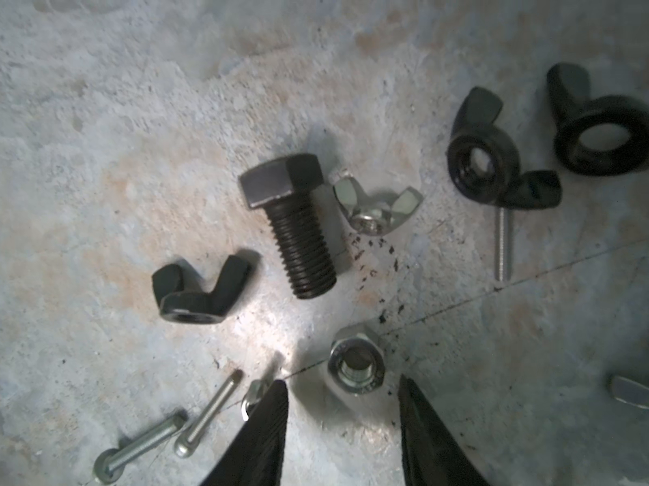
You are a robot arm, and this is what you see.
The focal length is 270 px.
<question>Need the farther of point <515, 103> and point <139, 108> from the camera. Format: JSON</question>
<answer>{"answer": "point <139, 108>"}</answer>
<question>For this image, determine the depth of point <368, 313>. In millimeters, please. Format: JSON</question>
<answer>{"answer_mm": 96}</answer>
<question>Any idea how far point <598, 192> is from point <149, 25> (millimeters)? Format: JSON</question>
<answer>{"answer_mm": 163}</answer>
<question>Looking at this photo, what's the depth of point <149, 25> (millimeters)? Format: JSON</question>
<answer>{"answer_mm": 103}</answer>
